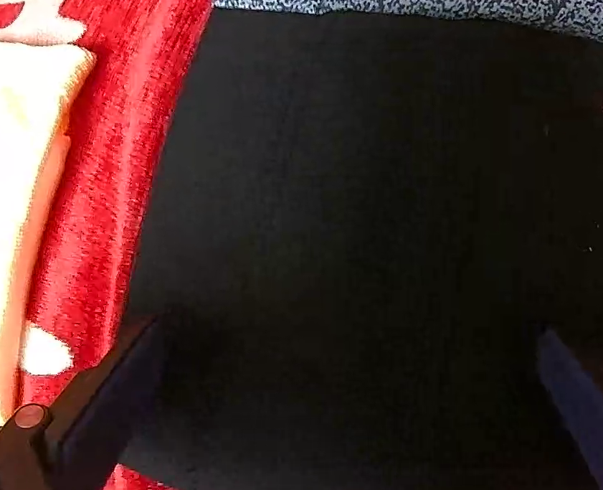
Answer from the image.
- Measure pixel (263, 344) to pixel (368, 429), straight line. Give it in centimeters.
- 4 cm
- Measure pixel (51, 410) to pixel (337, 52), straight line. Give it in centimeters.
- 13 cm
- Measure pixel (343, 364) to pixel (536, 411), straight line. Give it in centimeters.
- 6 cm
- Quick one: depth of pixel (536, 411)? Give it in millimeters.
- 103 mm
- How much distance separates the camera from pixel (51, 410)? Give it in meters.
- 0.08 m
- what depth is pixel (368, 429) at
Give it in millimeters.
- 110 mm
